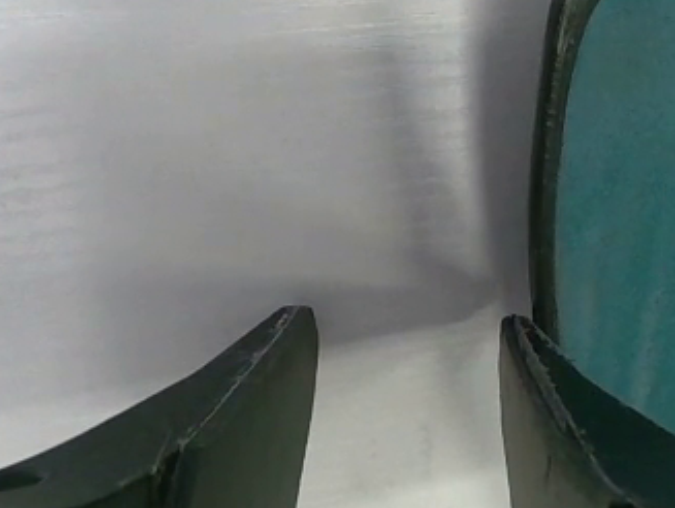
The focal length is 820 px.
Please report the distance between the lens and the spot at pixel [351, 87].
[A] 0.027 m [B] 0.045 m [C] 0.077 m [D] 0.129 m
[D]
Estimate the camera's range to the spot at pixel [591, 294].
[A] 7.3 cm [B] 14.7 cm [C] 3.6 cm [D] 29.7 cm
[B]
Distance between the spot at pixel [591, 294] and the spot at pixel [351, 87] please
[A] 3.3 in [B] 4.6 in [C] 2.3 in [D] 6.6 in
[C]
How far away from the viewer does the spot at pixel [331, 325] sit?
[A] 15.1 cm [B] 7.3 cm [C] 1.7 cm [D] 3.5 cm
[A]
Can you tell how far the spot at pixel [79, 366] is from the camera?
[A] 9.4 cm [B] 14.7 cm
[B]
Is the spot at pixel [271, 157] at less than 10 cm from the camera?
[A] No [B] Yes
[A]
